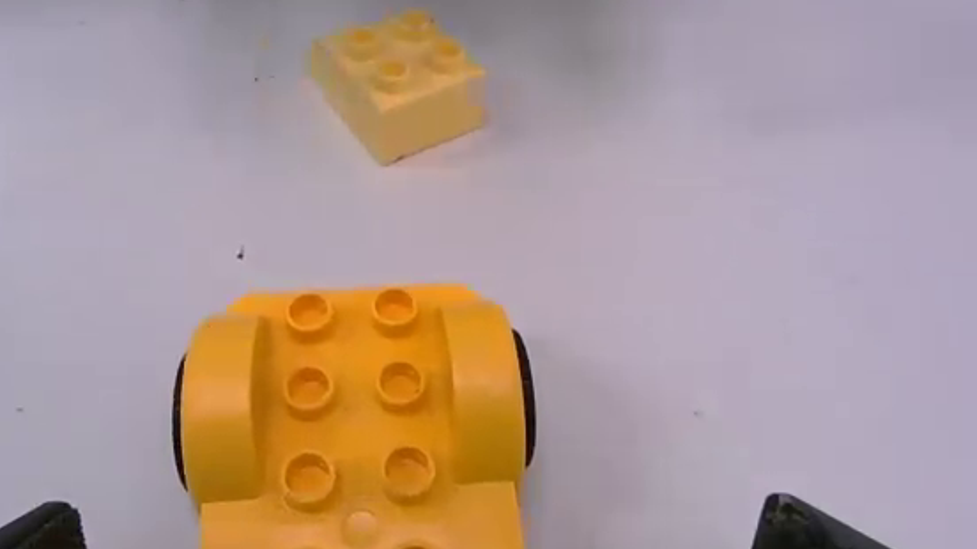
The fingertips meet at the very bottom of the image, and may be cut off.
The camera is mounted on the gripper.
Q: Need the left-right offset of the studded yellow plastic block near <400, 80> wrt the fingertips. [mm] No need to be exact. Use a full sentence.
A: The sideways correction needed to align the end effector with the studded yellow plastic block near <400, 80> is 4 mm left.
Q: remaining gripper advance to the studded yellow plastic block near <400, 80>, in mm? No need to be exact. Use a full sentence.
A: To be level with the studded yellow plastic block near <400, 80>, the gripper must still advance 115 mm.
